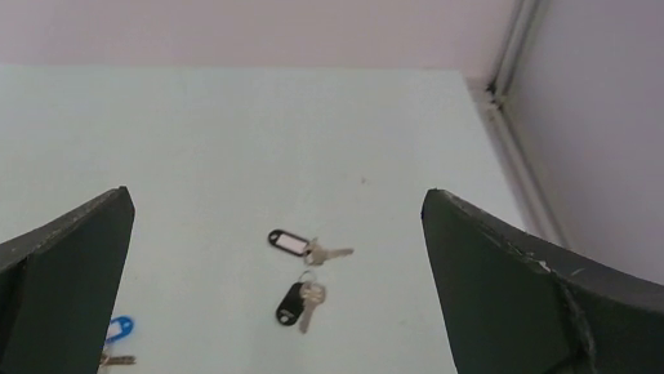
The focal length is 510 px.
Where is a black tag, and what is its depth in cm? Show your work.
Location: (290, 307)
Endpoints: (281, 324), (300, 293)
Apparent size = √((300 - 281)² + (324 - 293)²) = 36 px
True size ≈ 3.4 cm
Depth = focal length · true size / apparent size = 510 · 3.4 / 36 = 48.2 cm
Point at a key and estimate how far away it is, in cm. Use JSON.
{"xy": [313, 293], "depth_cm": 48.9}
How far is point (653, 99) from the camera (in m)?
0.476
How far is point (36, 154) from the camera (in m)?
0.634
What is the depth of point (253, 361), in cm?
44.2
